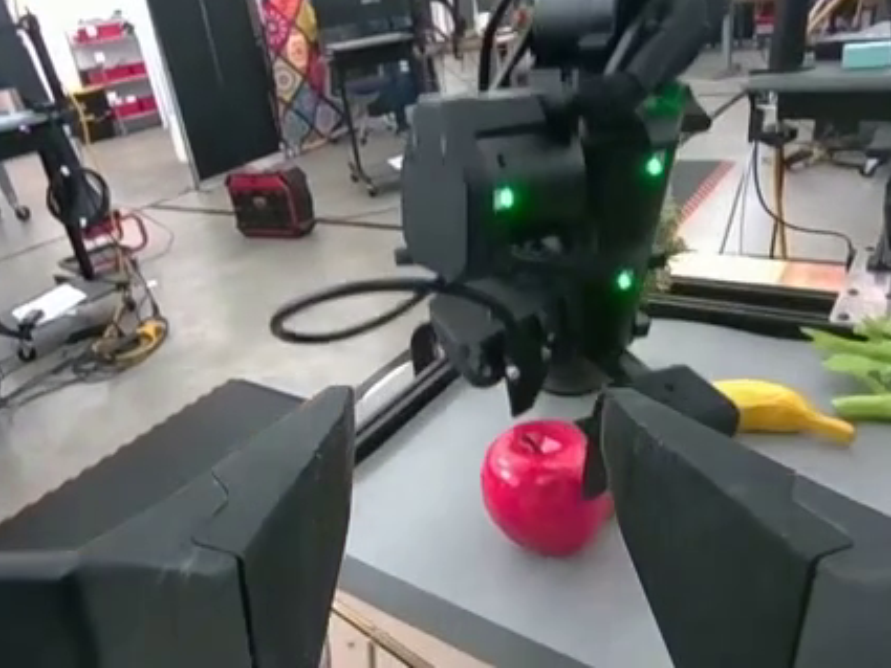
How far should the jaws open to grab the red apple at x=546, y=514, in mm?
The true width of the red apple at x=546, y=514 is 61 millimetres.
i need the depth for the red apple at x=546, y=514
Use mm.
The red apple at x=546, y=514 sits 401 millimetres from the camera.
